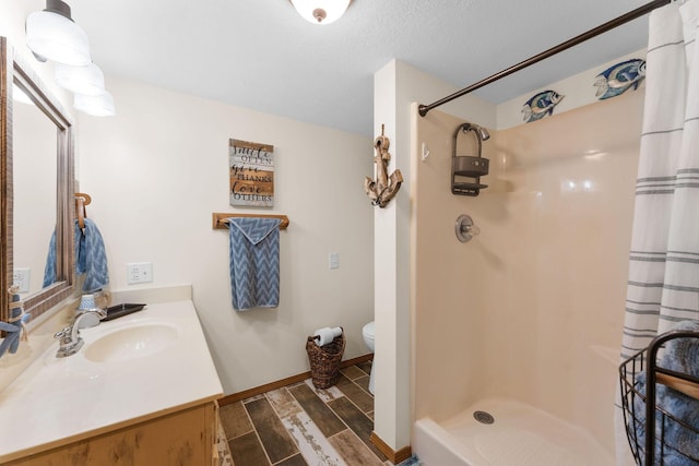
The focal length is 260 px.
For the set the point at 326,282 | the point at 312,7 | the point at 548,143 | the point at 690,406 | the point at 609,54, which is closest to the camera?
the point at 690,406

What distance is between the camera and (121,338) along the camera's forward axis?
1.26 metres

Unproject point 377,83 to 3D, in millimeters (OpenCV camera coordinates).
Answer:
(166, -892, 1567)

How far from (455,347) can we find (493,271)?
0.60m

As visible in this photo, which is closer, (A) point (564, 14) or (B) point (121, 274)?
(A) point (564, 14)

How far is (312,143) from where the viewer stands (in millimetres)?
2285

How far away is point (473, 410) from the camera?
1.72 metres

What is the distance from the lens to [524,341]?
183 cm

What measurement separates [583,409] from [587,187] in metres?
1.32

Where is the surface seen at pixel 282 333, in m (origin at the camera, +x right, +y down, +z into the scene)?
(-0.55, 0.83, 2.16)

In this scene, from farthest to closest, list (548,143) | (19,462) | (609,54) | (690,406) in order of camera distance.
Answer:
(548,143) → (609,54) → (19,462) → (690,406)

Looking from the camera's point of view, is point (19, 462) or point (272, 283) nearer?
point (19, 462)

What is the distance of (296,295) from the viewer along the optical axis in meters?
2.22

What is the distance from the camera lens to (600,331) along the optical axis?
1.52 m

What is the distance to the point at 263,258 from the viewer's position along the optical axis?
6.49 ft

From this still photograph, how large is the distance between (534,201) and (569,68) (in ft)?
2.60

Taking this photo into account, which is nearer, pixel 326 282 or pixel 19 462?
pixel 19 462

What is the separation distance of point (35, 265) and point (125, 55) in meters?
1.15

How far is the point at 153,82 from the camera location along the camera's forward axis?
1654mm

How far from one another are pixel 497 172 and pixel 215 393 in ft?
6.88

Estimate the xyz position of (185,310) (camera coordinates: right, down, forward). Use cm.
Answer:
(-96, 45, 154)

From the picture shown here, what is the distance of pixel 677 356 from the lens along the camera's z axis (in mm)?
504

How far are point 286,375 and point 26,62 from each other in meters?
2.27
